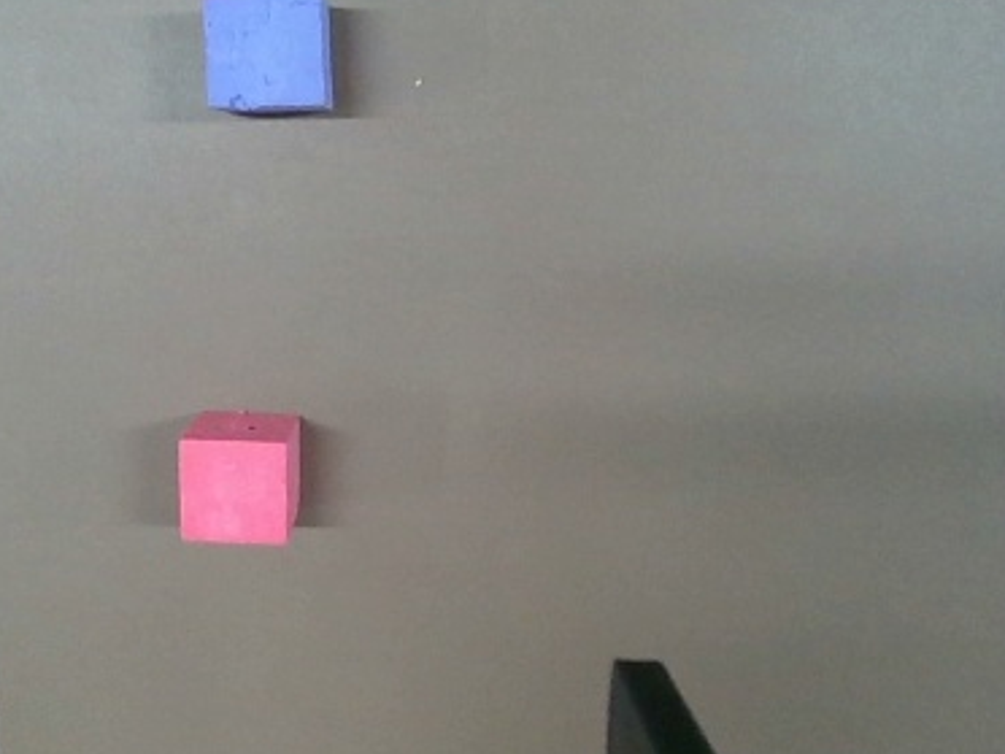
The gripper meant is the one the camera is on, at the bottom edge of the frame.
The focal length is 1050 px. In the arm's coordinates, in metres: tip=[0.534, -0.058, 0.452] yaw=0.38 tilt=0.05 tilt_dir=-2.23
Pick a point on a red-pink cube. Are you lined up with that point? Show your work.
Red-pink cube: pixel (236, 452)
Going straight down, the gripper lands at: (386, 338)
Gap right in the image: about -0.082 m
Gap up in the image: about -0.054 m
Image right, in the arm's axes = (cos(yaw), sin(yaw)) = (cos(0.38), sin(0.38)) = (0.929, 0.371)
Image up, in the arm's axes = (-sin(yaw), cos(yaw)) = (-0.371, 0.929)
Move = gap right * image right + gap up * image up = -0.082 * (0.929, 0.371) + (-0.054) * (-0.371, 0.929) = (-0.056, -0.081) m
Target = tip + move = (0.534, -0.058) + (-0.056, -0.081) = (0.478, -0.139) m
Length of the move = sqrt((-0.056)^2 + (-0.081)^2) = 0.098 m
Lined up (within 0.02 m)? 0.098 >= 0.02, so no
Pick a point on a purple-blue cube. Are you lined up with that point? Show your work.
Purple-blue cube: pixel (266, 39)
Going straight down, the gripper lands at: (386, 338)
Gap right in the image: about -0.057 m
Gap up in the image: about 0.165 m
Image right, in the arm's axes = (cos(yaw), sin(yaw)) = (cos(0.38), sin(0.38)) = (0.929, 0.371)
Image up, in the arm's axes = (-sin(yaw), cos(yaw)) = (-0.371, 0.929)
Move = gap right * image right + gap up * image up = -0.057 * (0.929, 0.371) + 0.165 * (-0.371, 0.929) = (-0.114, 0.132) m
Target = tip + move = (0.534, -0.058) + (-0.114, 0.132) = (0.420, 0.074) m
Length of the move = sqrt((-0.114)^2 + 0.132^2) = 0.174 m
Lined up (within 0.02 m)? 0.174 >= 0.02, so no
